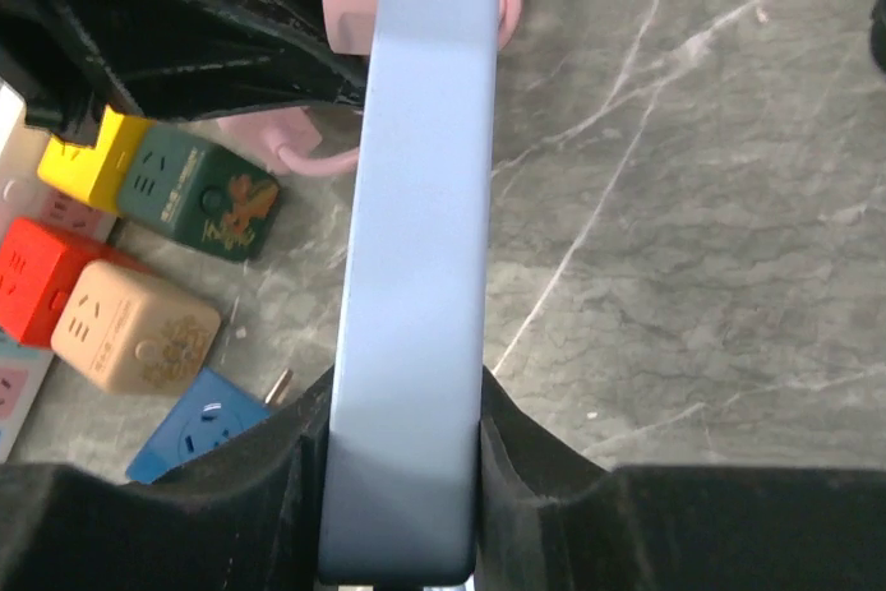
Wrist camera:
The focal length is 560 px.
If the image were flipped top to bottom before planning, on which side, left or right, would the plug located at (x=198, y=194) appear?
Answer: left
If the gripper needs to retreat from the plug, does it go left or right from the camera's viewpoint?
Answer: right
